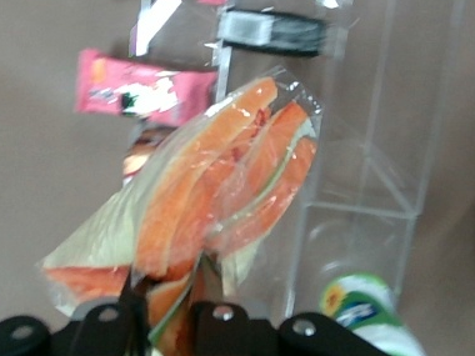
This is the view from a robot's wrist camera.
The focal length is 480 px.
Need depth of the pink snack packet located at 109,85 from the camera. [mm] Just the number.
432
